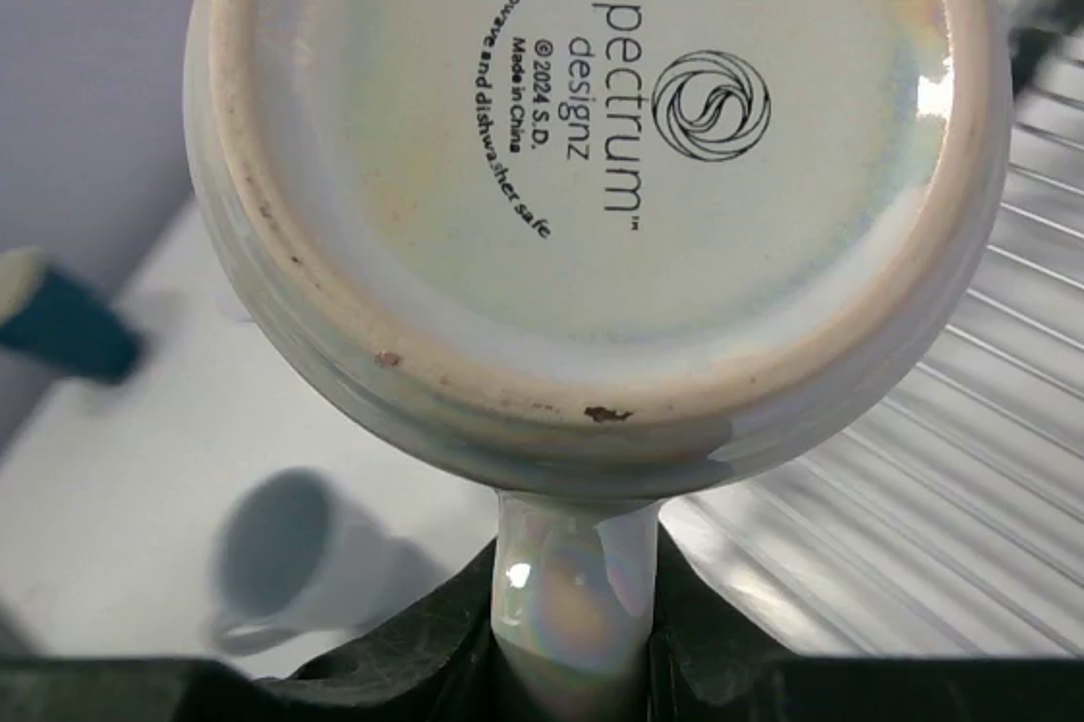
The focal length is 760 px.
The 3D distance between the handle at pixel (574, 562) and the dish rack at pixel (1021, 504) comes to 331 millimetres.
For the white cup at pixel (304, 558), the width is 91 millimetres.
